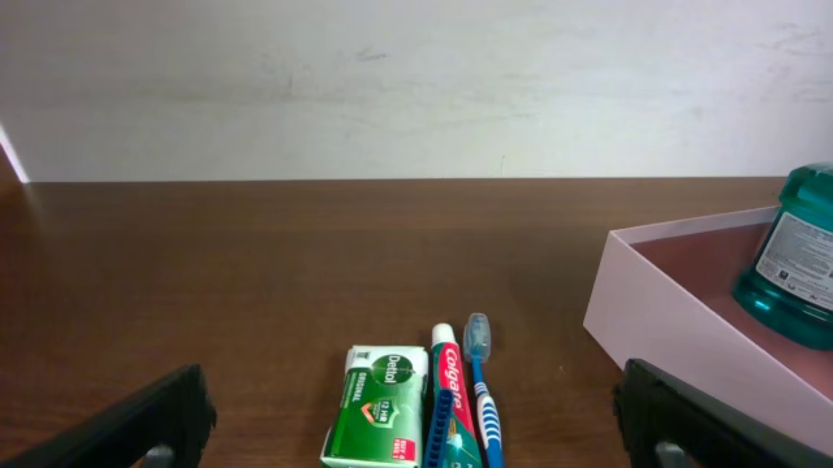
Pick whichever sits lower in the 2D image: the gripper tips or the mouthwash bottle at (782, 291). the gripper tips
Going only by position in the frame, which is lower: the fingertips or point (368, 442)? point (368, 442)
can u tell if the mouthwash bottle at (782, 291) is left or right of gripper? right
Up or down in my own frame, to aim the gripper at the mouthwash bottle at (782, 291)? down
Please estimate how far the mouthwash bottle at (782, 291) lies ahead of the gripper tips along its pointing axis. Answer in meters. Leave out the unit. 0.207
